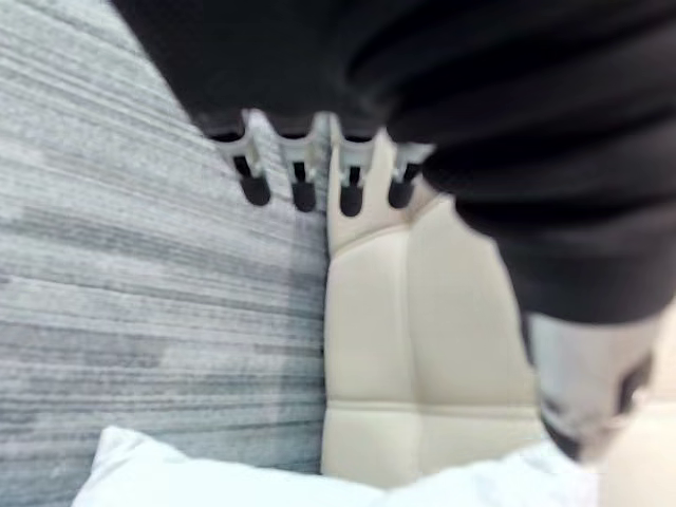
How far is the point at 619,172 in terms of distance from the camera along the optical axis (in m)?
0.049

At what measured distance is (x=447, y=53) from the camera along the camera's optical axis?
46 mm

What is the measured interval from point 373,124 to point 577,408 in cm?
8.5

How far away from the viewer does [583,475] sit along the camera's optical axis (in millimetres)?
162

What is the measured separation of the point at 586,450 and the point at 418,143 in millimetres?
95

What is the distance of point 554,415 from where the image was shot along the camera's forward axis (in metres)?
0.088

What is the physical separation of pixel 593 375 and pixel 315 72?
0.345ft

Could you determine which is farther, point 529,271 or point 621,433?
point 621,433

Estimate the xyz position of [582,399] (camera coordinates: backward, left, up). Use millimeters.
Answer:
(-77, -56, -33)

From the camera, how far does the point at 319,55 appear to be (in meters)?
0.060

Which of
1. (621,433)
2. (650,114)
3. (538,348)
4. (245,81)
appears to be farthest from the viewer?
(621,433)

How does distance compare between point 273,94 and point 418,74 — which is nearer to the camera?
point 418,74

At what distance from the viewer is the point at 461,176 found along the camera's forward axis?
0.197ft

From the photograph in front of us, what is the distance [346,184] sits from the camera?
0.198m

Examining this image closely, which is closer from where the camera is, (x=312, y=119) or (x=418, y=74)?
(x=418, y=74)

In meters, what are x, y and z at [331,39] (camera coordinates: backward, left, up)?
(-0.056, 0.003, 0.039)

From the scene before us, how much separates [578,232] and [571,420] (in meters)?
0.062

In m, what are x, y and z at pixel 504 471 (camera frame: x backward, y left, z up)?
(-0.122, -0.060, -0.079)

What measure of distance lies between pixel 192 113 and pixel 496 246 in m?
0.080

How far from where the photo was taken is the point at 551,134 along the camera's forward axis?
0.049 metres

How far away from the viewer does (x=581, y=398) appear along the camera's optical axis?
0.076 m

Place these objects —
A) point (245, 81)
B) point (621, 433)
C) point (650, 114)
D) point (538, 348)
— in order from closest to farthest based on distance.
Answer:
point (650, 114)
point (245, 81)
point (538, 348)
point (621, 433)

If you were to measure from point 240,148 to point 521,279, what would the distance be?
0.104 m
